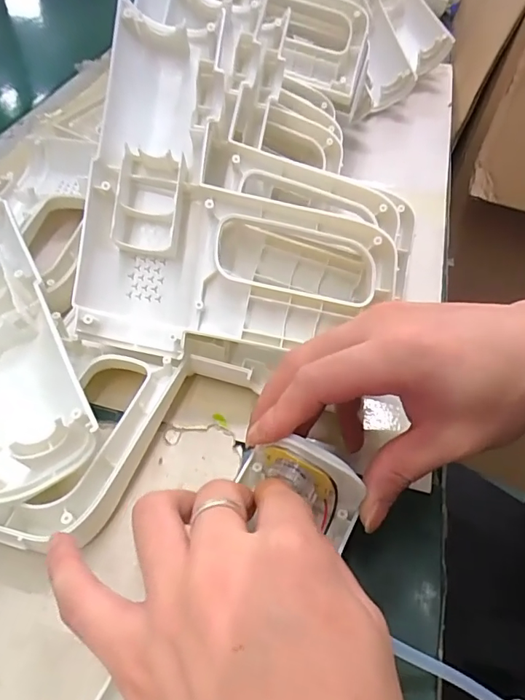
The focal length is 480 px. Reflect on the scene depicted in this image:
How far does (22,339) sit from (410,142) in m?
0.448

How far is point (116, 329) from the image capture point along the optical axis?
0.292 metres

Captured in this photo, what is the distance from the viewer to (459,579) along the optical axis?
0.332 m

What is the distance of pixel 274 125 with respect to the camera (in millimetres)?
377

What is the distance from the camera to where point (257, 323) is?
11.60 inches

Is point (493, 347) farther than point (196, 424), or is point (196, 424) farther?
point (196, 424)

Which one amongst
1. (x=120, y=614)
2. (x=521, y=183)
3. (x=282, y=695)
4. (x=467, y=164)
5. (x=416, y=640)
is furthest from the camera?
(x=467, y=164)

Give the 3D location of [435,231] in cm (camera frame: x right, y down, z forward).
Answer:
(15.4, -10.5, 42.4)

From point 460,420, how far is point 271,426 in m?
0.081

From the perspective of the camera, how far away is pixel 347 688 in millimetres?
126

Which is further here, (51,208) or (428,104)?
(428,104)

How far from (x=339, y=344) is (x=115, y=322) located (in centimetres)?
14.6

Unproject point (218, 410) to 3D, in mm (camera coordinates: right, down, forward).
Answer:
(-27, 37, 299)

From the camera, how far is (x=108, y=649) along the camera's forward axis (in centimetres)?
15.6

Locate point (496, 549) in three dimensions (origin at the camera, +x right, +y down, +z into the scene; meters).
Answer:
(0.167, 0.143, 0.343)

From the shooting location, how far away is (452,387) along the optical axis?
0.194m

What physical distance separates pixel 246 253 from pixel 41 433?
0.528ft

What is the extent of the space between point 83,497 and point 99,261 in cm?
13.3

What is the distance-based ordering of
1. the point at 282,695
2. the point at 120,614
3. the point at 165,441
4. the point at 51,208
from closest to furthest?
1. the point at 282,695
2. the point at 120,614
3. the point at 165,441
4. the point at 51,208

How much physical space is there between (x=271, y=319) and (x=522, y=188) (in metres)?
0.377

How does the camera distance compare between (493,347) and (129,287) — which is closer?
(493,347)

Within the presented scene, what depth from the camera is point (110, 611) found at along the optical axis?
6.41 inches

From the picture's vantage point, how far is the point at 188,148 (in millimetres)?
305
